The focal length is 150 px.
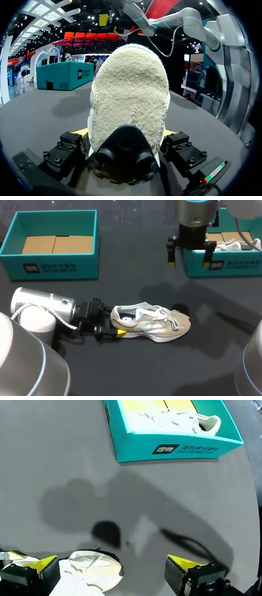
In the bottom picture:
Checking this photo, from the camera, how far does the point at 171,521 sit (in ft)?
1.27

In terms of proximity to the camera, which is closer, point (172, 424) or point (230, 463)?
point (172, 424)

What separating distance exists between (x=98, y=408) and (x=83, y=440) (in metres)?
0.13

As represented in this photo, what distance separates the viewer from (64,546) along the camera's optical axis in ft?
1.04

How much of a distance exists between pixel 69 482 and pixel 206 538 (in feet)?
1.39

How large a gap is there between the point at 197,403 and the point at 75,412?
456 millimetres

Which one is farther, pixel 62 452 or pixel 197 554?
pixel 197 554

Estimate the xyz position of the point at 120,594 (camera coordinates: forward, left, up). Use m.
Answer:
(0.327, 0.019, -0.251)

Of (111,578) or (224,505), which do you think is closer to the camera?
(111,578)

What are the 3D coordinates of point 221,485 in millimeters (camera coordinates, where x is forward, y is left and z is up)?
(454, -319, 49)

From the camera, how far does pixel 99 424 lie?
38.4 centimetres

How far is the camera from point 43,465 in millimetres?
332

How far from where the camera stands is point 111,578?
0.903ft

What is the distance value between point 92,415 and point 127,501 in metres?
0.27

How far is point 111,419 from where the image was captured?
13.35 inches

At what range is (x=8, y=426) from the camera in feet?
1.04

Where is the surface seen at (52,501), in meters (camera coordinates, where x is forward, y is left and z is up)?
(0.325, 0.189, -0.006)

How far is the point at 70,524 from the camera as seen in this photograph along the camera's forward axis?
32.7 cm

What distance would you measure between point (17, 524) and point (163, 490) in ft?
1.30

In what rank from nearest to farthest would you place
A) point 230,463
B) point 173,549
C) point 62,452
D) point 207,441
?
point 207,441, point 62,452, point 173,549, point 230,463

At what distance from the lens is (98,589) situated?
0.842 feet

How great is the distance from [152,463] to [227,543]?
1.249 ft

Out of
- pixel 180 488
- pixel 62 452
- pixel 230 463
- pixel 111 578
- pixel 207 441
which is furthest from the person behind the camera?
pixel 230 463
